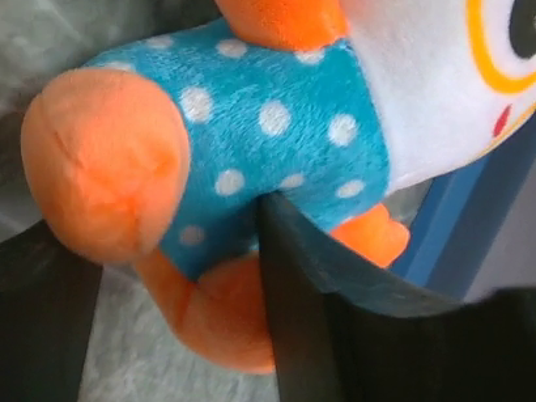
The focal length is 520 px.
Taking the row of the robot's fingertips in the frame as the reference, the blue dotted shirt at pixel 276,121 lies above it.
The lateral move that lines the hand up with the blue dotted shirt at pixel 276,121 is 2.3 cm to the right.
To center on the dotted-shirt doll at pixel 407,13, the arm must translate right.
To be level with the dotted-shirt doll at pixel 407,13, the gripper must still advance 1.8 cm.
